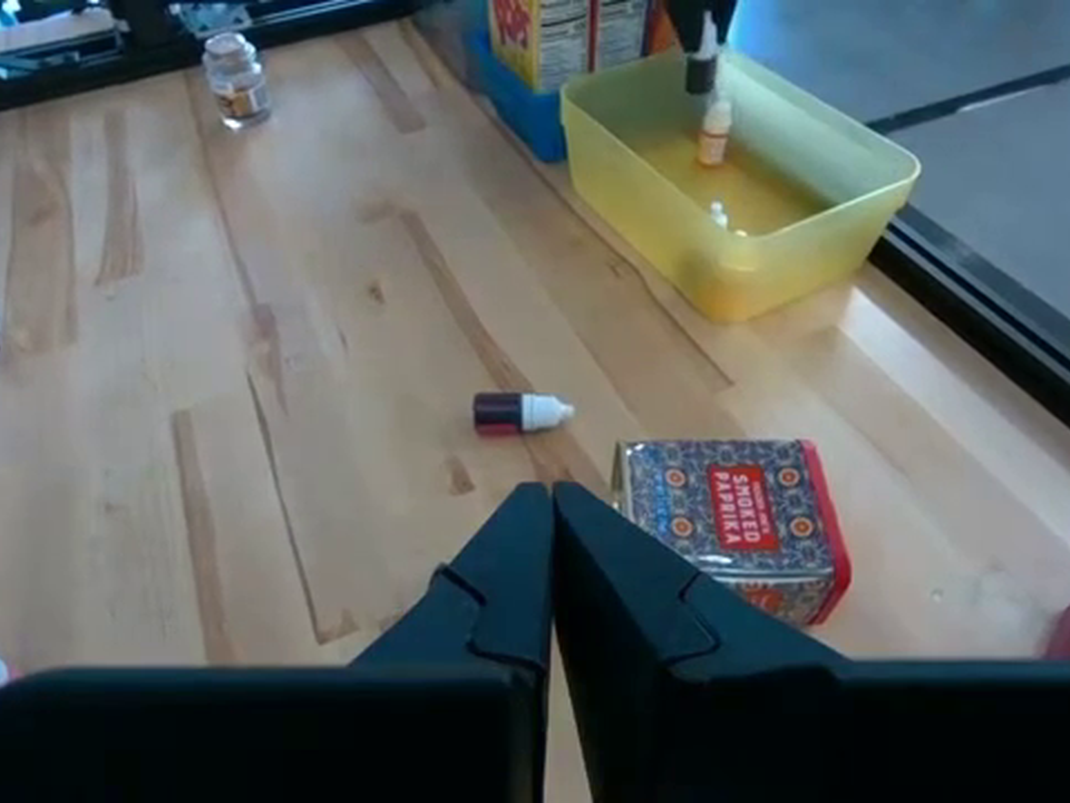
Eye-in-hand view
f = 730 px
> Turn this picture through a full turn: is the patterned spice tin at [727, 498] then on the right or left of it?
Right.
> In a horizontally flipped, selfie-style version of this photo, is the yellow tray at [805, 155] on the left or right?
Left.
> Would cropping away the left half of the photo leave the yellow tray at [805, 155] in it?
Yes.
